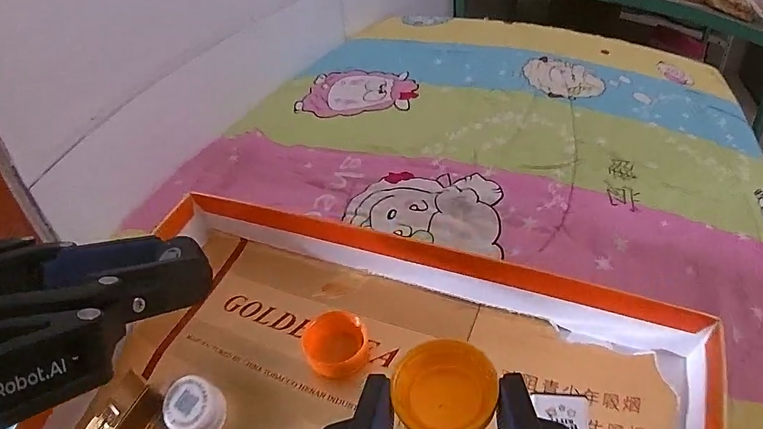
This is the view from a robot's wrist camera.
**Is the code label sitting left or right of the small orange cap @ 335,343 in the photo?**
Left

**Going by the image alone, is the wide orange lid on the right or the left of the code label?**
Right

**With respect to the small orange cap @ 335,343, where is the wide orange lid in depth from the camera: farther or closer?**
Closer

